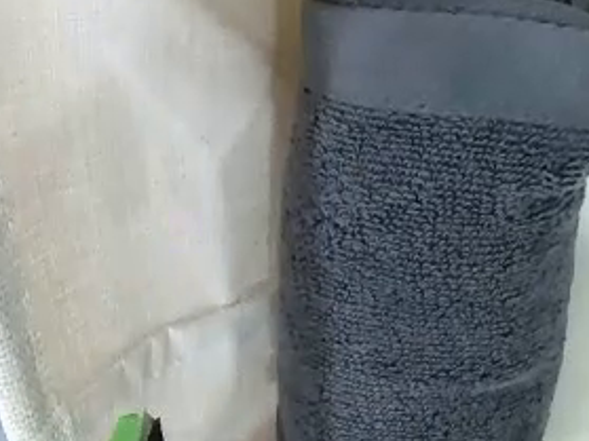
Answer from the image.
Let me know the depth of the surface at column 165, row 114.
Around 17.8 cm.
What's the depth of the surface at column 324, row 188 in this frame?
Around 17.3 cm.
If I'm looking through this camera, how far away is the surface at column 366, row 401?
Around 18.4 cm.
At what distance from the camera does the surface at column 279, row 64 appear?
Around 20.7 cm.
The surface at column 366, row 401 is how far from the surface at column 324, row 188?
Around 5.4 cm.
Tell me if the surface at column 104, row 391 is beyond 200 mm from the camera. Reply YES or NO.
NO.
